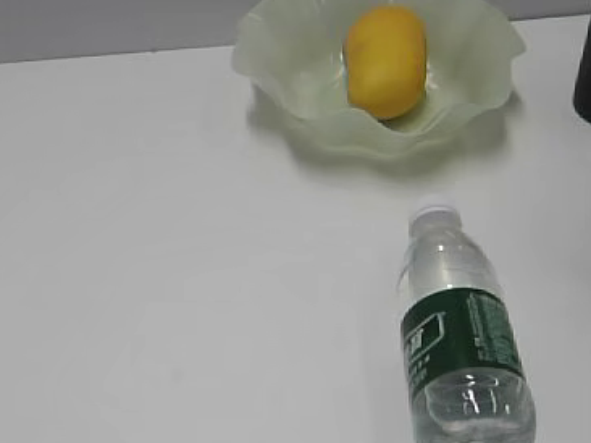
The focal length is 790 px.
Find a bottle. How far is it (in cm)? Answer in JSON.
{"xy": [472, 403], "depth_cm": 37.5}
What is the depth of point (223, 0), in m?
0.661
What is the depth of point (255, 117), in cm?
61.6
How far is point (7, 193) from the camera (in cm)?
55.6
